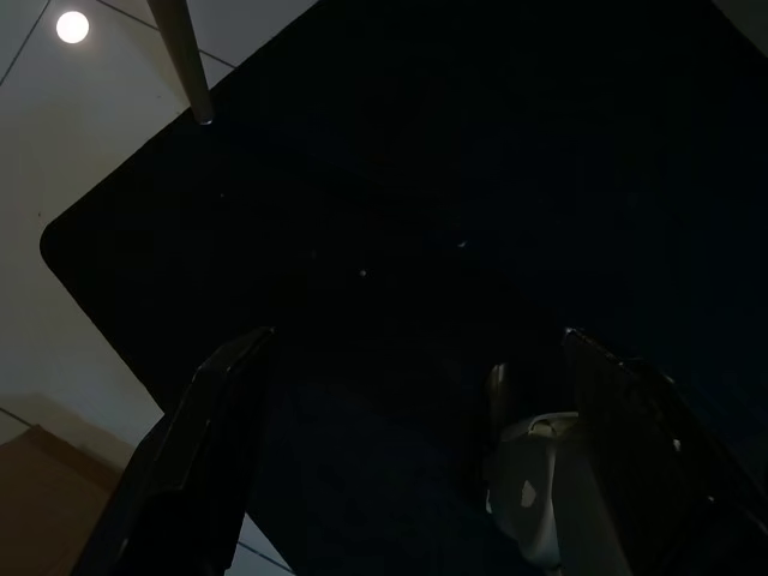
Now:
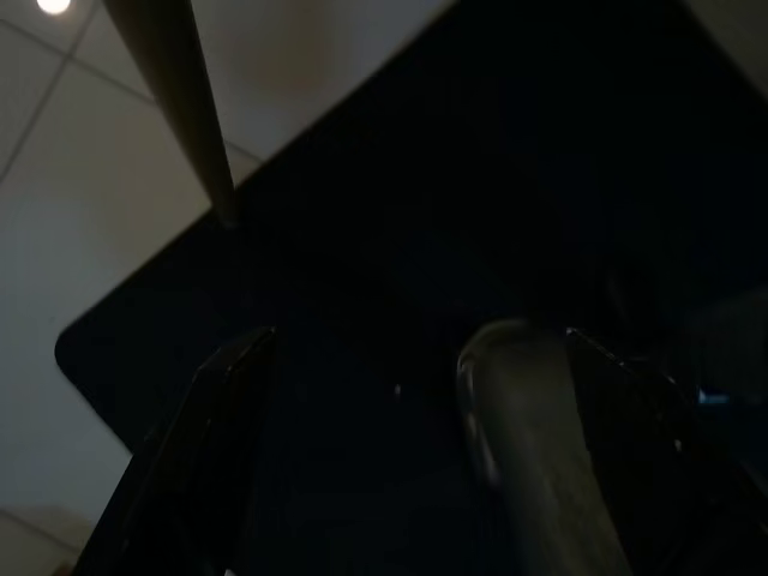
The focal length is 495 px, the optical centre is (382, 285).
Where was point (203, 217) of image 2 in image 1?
[180, 117]
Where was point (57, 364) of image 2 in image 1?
[41, 257]
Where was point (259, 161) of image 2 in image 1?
[232, 66]
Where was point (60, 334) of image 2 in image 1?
[45, 228]
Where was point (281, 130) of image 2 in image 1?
[250, 39]
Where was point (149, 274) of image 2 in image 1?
[129, 172]
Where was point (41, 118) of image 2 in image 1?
[33, 37]
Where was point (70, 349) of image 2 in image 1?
[55, 242]
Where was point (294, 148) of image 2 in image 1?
[262, 54]
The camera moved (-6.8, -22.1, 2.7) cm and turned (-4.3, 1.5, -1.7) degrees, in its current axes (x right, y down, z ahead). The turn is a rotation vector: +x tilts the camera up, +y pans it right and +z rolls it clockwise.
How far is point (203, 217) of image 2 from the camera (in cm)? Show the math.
Same point in image 1: (180, 117)
Lens distortion: small
Without the rotation = (180, 117) rotated by (4.3, -1.5, 1.7) degrees = (164, 66)
Shift in y = 66 − 217 = -151 px
Pixels from centre = 66 − 285 = -219 px
Depth = (focal length × move down − pixels from centre × move ahead) / shift = (495 × (-22.1) − (-219) × 2.7) / (-151) = (-10939.5 − (-591.3)) / (-151) = -10348.2 / (-151) = 68.5 cm
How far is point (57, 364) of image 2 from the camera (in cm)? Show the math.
Same point in image 1: (41, 257)
Lens distortion: small
Without the rotation = (41, 257) rotated by (4.3, -1.5, 1.7) degrees = (20, 208)
Shift in y = 208 − 364 = -156 px
Pixels from centre = 208 − 285 = -77 px
Depth = (focal length × move down − pixels from centre × move ahead) / shift = (495 × (-22.1) − (-77) × 2.7) / (-156) = (-10939.5 − (-207.9)) / (-156) = -10731.6 / (-156) = 68.8 cm
